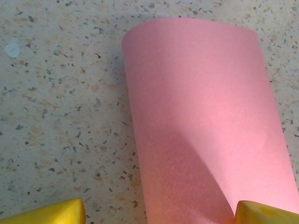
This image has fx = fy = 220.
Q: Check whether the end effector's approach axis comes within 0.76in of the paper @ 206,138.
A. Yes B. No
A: B
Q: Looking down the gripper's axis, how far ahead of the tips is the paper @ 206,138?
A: 1.5cm
